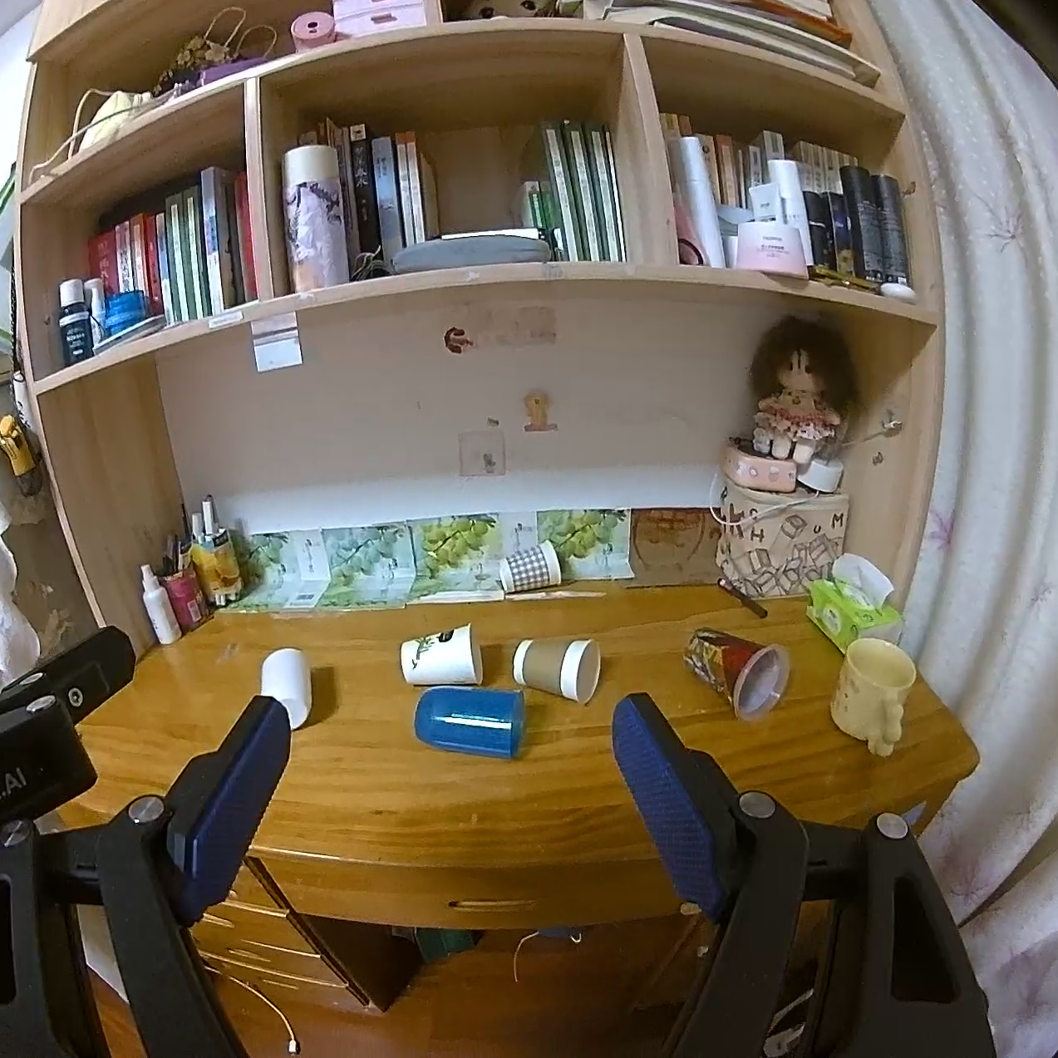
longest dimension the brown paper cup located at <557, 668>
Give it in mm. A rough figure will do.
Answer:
I'd say 99 mm.
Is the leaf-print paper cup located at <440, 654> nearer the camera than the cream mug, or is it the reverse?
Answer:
the cream mug
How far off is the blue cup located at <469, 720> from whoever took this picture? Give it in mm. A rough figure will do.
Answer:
Depth: 477 mm.
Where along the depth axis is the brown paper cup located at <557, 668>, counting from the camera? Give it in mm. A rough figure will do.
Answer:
That's 532 mm.
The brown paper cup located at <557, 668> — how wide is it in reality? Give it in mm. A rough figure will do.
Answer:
I'd put it at 62 mm.
